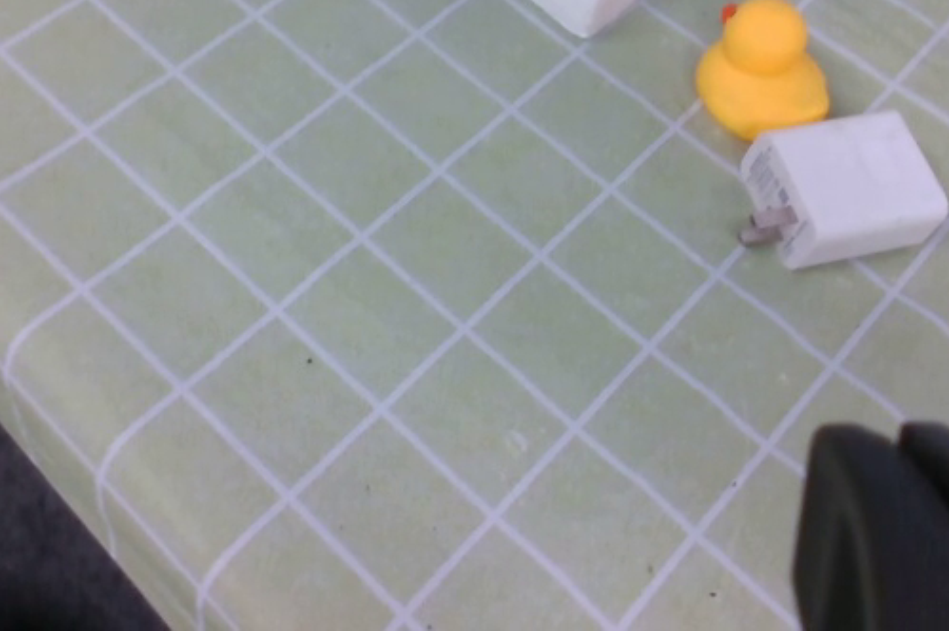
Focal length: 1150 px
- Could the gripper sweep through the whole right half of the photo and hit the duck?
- Yes
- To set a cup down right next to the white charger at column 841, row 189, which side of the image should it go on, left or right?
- Right
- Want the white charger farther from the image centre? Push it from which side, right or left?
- Left
